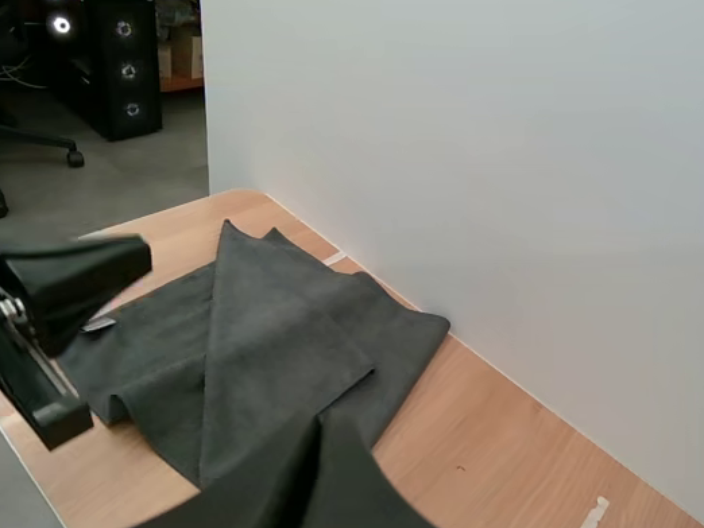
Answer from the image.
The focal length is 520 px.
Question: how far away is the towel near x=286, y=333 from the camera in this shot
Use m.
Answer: Looking through the camera, the towel near x=286, y=333 is about 0.612 m away.

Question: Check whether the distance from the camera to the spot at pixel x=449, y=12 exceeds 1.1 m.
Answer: no

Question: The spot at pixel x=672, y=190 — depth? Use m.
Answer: The spot at pixel x=672, y=190 appears at a camera distance of 0.416 m.

